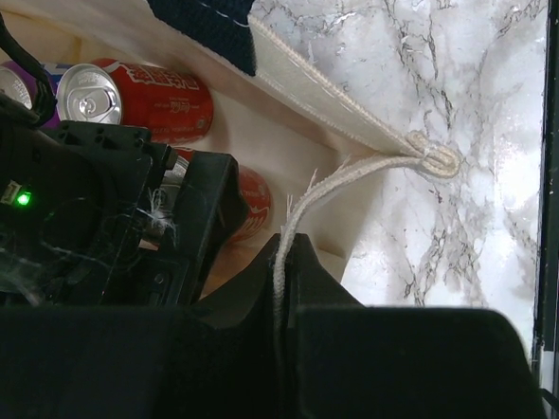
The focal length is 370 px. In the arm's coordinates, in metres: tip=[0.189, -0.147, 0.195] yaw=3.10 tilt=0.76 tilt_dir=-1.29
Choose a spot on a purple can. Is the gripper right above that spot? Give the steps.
Purple can: pixel (17, 84)
Going straight down, the gripper lands at: (359, 185)
Offset right in the picture ≈ -0.223 m
Offset up in the picture ≈ 0.080 m
Picture right, in the arm's axes = (cos(yaw), sin(yaw)) = (cos(3.10), sin(3.10)) = (-0.999, 0.042)
Picture up, in the arm's axes = (-sin(yaw), cos(yaw)) = (-0.042, -0.999)
Move = offset right × picture right + offset up × picture up = -0.223 × (-0.999, 0.042) + 0.080 × (-0.042, -0.999) = (0.219, -0.089) m
Target = tip + move = (0.189, -0.147) + (0.219, -0.089) = (0.408, -0.236) m
Distance to move = √(0.219² + (-0.089)²) = 0.236 m
Lined up (within 0.02 m)? 0.236 ≥ 0.02, so no
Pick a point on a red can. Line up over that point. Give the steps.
Red can: pixel (256, 191)
Going straight down, the gripper lands at: (359, 185)
Offset right in the picture ≈ -0.079 m
Offset up in the picture ≈ -0.002 m
Picture right, in the arm's axes = (cos(yaw), sin(yaw)) = (cos(3.10), sin(3.10)) = (-0.999, 0.042)
Picture up, in the arm's axes = (-sin(yaw), cos(yaw)) = (-0.042, -0.999)
Move = offset right × picture right + offset up × picture up = -0.079 × (-0.999, 0.042) + (-0.002) × (-0.042, -0.999) = (0.079, -0.001) m
Target = tip + move = (0.189, -0.147) + (0.079, -0.001) = (0.268, -0.148) m
Distance to move = √(0.079² + (-0.001)²) = 0.079 m
Lined up before the move (within 0.02 m)? 0.079 ≥ 0.02, so no
